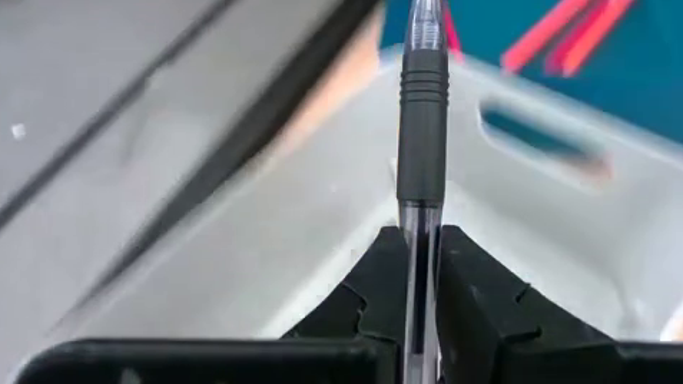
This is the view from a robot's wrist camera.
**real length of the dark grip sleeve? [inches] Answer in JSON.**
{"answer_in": 1.4}

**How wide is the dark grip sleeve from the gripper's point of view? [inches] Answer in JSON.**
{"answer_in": 0.4}

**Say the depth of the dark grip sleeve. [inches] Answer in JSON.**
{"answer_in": 4.1}

